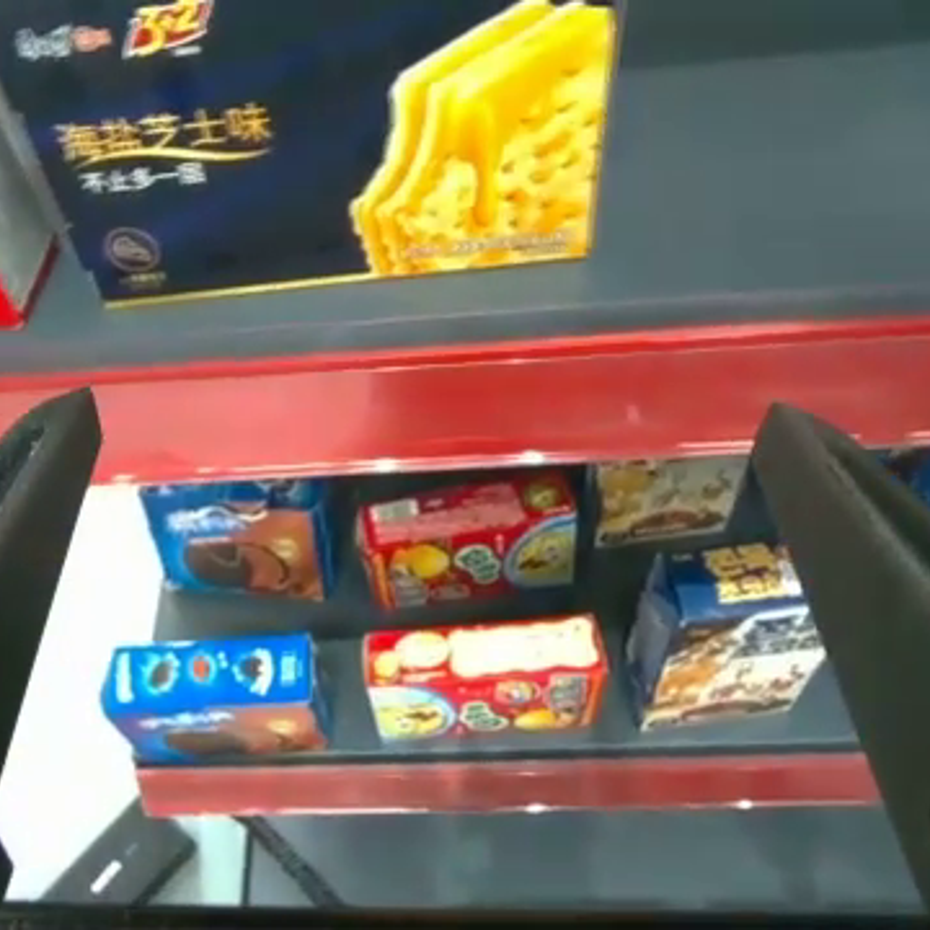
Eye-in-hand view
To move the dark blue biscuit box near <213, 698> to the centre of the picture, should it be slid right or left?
Right

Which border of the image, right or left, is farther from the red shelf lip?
Left

